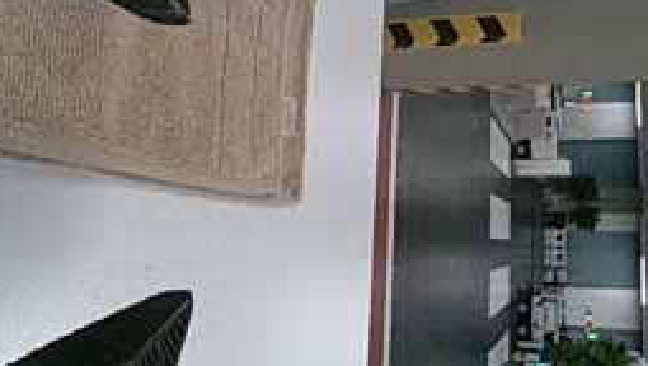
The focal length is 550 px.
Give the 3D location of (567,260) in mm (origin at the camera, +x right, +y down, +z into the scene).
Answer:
(6188, 1988, 13368)

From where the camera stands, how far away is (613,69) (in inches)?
93.96

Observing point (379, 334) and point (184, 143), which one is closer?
point (184, 143)

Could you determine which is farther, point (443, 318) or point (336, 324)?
point (443, 318)

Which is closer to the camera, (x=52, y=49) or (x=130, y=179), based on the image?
(x=52, y=49)

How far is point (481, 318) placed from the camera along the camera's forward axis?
5832 millimetres

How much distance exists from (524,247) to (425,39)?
842.3 centimetres

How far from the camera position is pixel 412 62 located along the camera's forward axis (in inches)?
98.10

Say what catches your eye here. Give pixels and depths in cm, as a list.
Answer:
- towel [115, 82]: 25.9 cm

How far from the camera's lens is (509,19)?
2.052 meters

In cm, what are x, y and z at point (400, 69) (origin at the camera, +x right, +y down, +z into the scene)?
(37.2, -54.7, 262.6)

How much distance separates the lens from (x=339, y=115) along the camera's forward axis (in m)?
0.493

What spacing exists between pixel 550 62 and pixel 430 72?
1.861ft

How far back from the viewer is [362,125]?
540 millimetres

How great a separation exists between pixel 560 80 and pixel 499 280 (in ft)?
16.633

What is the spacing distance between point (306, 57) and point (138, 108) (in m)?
0.175

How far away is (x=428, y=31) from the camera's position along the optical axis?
7.254 ft

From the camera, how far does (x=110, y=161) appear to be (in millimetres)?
256
